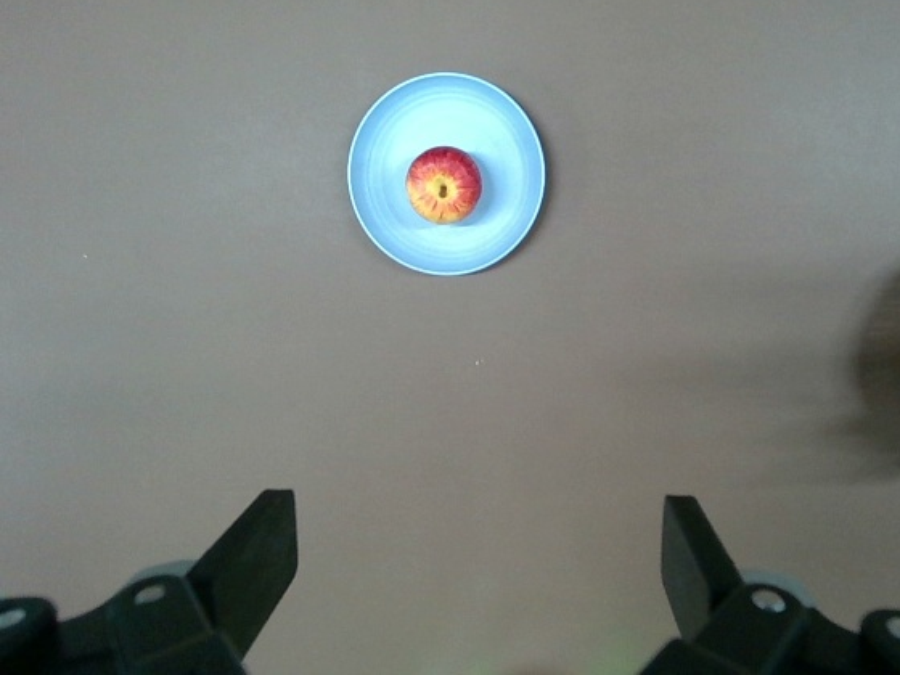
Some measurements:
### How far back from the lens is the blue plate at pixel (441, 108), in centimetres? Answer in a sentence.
From the lens, the blue plate at pixel (441, 108) is about 62.1 cm away.

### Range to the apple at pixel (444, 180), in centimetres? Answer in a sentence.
Seen from the camera, the apple at pixel (444, 180) lies at a depth of 57.9 cm.

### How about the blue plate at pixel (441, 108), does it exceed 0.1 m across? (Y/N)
Y.

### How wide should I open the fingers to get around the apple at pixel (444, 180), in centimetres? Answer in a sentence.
A grasp on the apple at pixel (444, 180) requires a jaw opening of about 6.9 cm.

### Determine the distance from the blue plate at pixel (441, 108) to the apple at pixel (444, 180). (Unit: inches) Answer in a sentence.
The distance of the blue plate at pixel (441, 108) from the apple at pixel (444, 180) is about 3.6 in.

